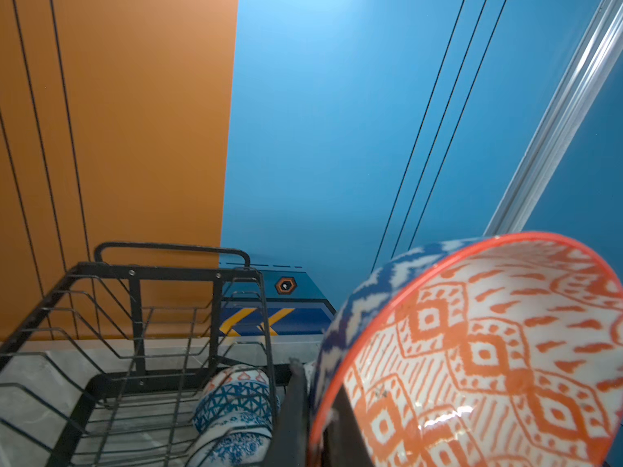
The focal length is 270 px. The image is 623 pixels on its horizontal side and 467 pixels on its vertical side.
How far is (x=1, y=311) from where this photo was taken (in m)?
0.472

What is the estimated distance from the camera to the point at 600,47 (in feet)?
1.497

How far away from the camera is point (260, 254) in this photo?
53.1cm

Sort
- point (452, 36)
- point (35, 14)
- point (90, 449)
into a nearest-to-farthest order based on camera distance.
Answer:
point (35, 14) → point (90, 449) → point (452, 36)

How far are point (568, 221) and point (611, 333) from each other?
54.4 cm

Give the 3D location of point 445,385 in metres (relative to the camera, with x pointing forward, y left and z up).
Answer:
(0.124, -0.060, -0.064)

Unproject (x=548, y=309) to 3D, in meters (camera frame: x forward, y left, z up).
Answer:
(0.110, -0.096, -0.029)

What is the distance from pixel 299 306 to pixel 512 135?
542mm

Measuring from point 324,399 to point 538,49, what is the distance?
2.128 feet

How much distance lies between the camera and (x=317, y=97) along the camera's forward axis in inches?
16.64

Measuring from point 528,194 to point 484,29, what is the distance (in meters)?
0.314

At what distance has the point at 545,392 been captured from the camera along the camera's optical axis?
4.62 inches

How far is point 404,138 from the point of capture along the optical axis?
0.485 meters

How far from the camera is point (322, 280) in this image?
0.593 meters

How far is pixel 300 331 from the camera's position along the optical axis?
2.110 feet

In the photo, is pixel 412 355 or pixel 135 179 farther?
pixel 135 179

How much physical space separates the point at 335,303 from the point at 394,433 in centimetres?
52.1

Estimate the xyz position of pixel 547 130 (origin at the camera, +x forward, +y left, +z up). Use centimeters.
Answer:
(52.1, -46.0, 18.7)

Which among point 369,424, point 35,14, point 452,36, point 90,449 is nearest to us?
point 369,424

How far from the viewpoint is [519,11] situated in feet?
1.400

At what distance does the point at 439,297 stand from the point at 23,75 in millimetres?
510

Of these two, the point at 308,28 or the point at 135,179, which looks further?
the point at 135,179

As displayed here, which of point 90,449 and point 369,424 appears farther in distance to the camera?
point 90,449
